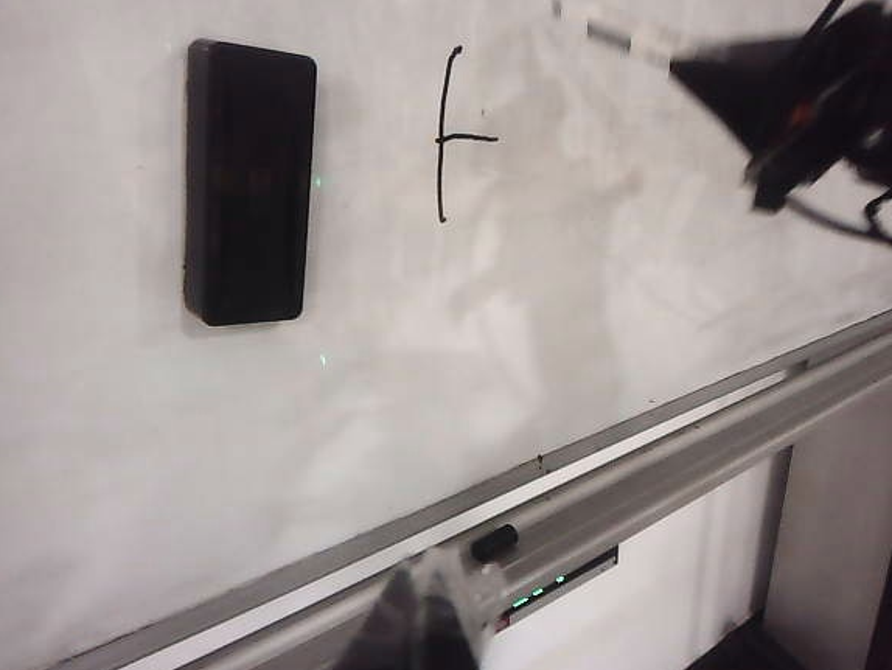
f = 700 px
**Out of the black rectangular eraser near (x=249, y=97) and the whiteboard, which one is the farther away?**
the whiteboard

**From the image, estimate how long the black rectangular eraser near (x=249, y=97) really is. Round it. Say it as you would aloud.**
twelve centimetres

